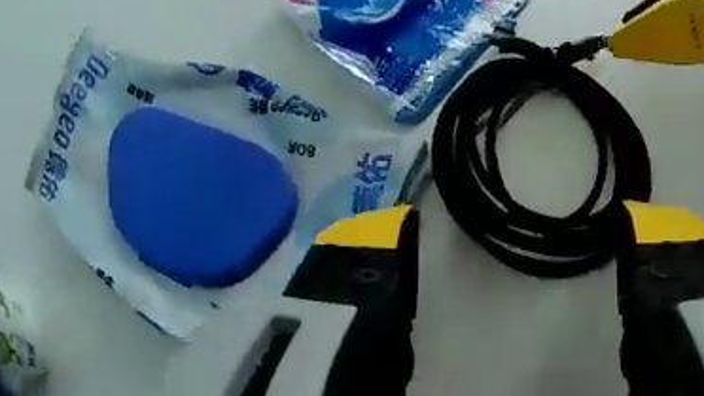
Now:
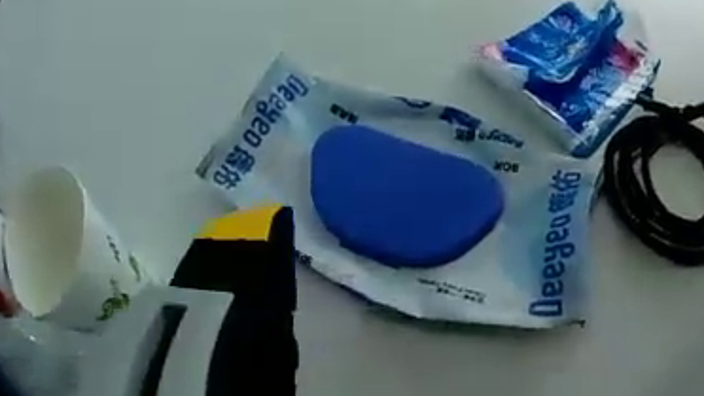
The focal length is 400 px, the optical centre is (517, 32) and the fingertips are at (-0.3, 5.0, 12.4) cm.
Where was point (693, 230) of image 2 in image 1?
[560, 230]
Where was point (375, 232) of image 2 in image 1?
[167, 244]
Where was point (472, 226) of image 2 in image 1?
[260, 233]
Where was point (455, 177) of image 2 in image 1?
[245, 166]
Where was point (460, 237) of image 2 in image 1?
[249, 248]
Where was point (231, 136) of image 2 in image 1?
[46, 138]
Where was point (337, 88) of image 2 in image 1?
[135, 61]
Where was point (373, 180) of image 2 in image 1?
[161, 178]
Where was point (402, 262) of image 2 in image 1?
[194, 280]
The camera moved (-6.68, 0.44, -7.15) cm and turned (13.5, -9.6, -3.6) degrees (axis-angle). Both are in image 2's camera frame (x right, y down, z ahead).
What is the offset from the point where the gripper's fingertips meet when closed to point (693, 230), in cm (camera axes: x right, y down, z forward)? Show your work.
Match in image 1: (560, 230)
Lens distortion: too large to triangulate
Estimated depth ~ 19.7 cm
Right of the camera ~ 10.4 cm
Down from the camera ~ 11.6 cm
From the fingertips = (right, down, depth) - fingertips = (10.4, 11.6, 19.7) - (-0.3, 5.0, 12.4) = (10.7, 6.6, 7.3) cm
Between the fingers? no
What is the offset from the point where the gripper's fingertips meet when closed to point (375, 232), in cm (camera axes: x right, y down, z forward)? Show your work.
Match in image 1: (167, 244)
Lens distortion: too large to triangulate
Estimated depth ~ 17.0 cm
Right of the camera ~ -7.0 cm
Down from the camera ~ 9.8 cm
From the fingertips = (right, down, depth) - fingertips = (-7.0, 9.8, 17.0) - (-0.3, 5.0, 12.4) = (-6.7, 4.8, 4.6) cm
Between the fingers? no
